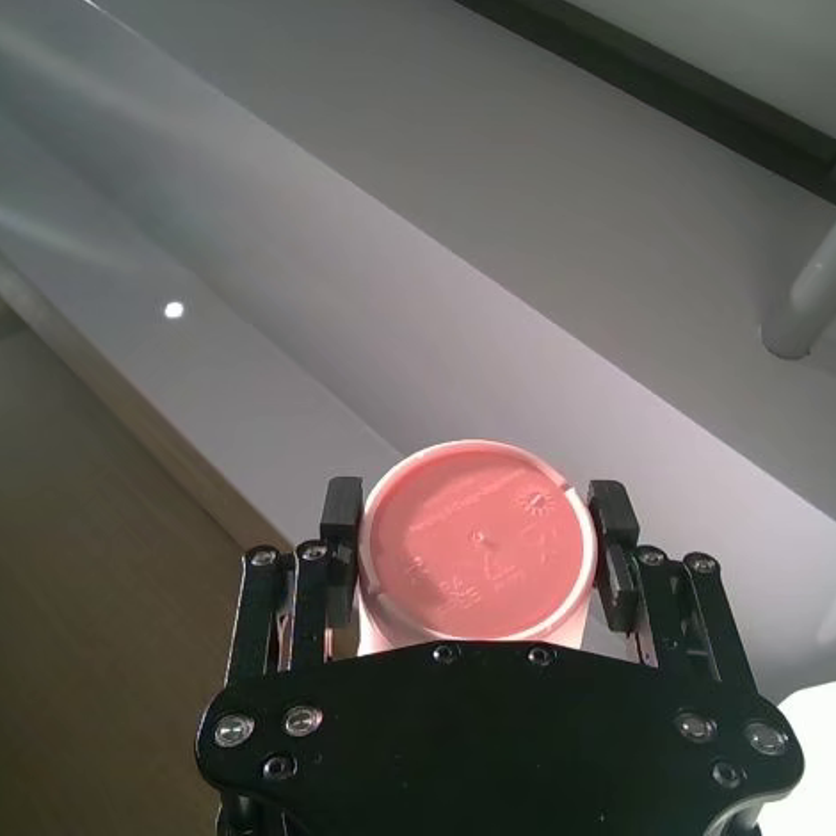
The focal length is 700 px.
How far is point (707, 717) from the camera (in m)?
0.10
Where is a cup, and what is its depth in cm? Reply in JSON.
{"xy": [475, 570], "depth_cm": 15.3}
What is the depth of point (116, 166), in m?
1.34
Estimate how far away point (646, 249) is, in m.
0.74
